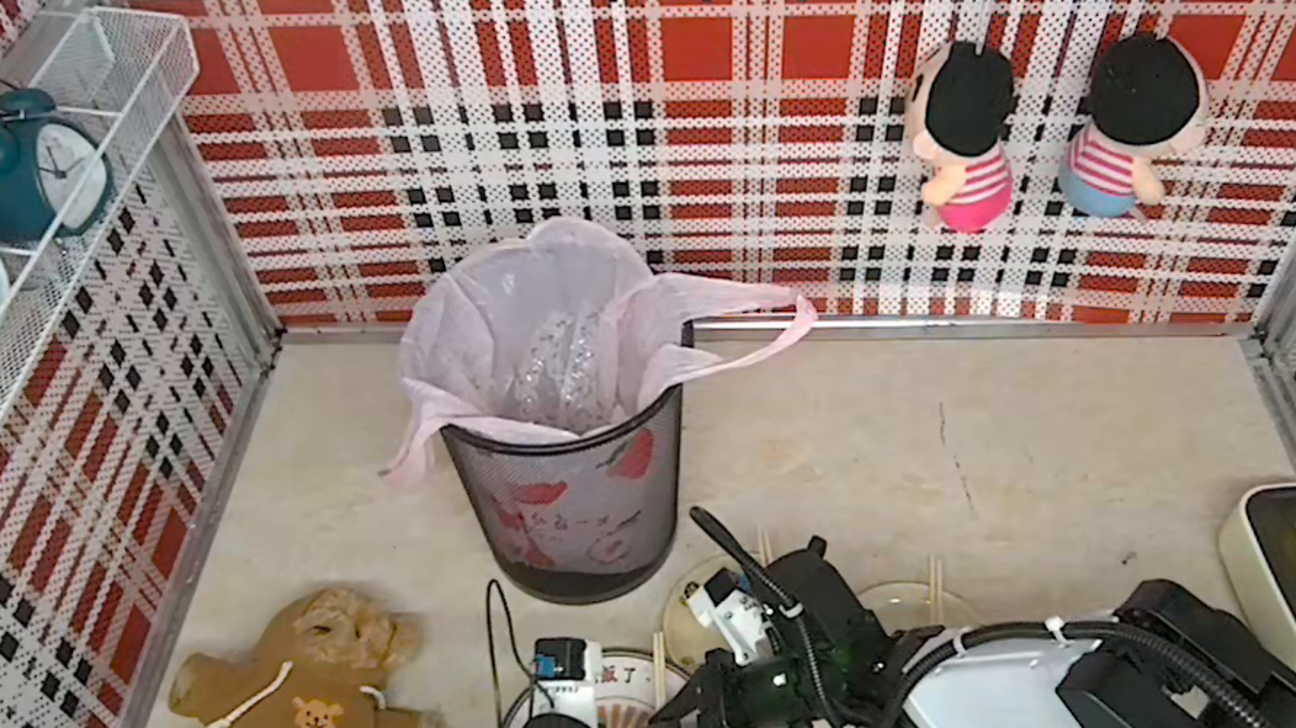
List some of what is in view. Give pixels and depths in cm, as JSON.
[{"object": "black mesh trash bin", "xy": [591, 517], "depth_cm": 89.3}, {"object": "doll with striped shirt", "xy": [1108, 169], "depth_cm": 100.6}, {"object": "doll with pink dress", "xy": [963, 157], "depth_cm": 98.8}, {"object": "pink plastic bin liner", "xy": [551, 332], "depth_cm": 98.2}]
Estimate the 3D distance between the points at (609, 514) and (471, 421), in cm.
15.3
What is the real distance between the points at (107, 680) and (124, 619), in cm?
5.9
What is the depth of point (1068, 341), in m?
1.259
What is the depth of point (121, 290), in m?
1.003
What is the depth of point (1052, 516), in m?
1.088
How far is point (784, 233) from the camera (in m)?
1.205
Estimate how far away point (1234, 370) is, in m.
1.214
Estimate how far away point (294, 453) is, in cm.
114.6
